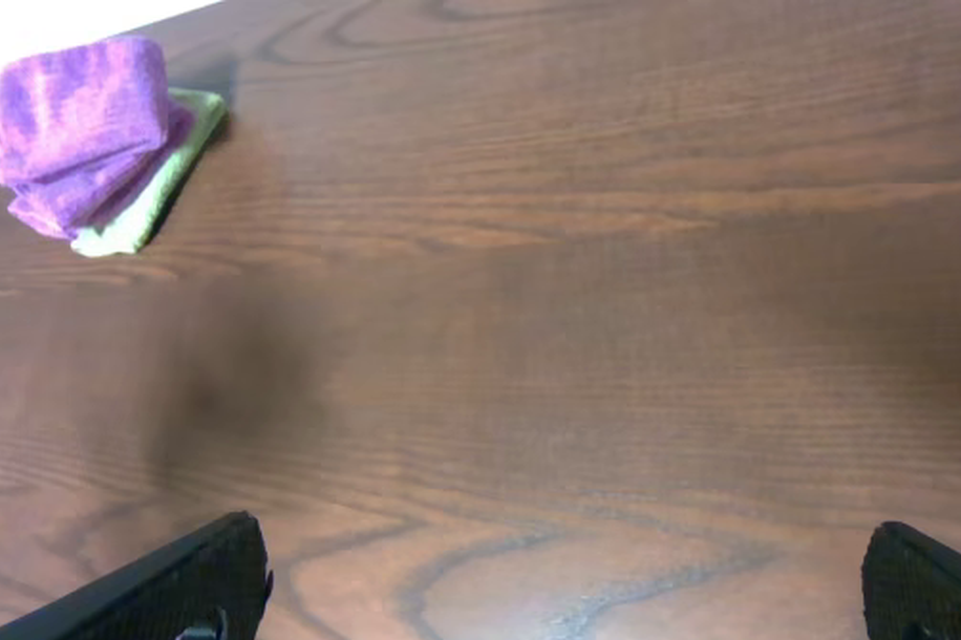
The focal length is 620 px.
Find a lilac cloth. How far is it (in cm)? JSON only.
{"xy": [79, 113], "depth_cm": 52.5}
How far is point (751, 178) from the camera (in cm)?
36.3
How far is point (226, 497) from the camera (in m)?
0.416
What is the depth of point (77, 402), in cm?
50.8
